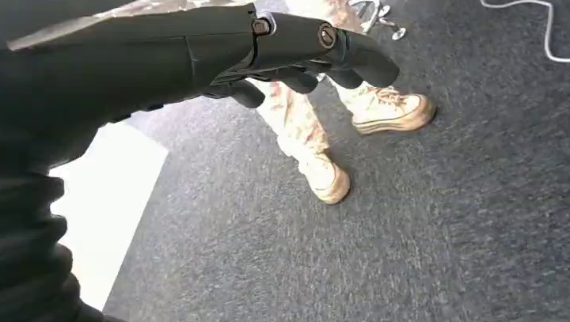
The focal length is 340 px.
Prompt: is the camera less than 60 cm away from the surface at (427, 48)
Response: No.

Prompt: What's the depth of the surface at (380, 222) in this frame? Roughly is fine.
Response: About 75 cm.

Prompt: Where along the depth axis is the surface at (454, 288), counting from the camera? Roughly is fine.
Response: About 57 cm.

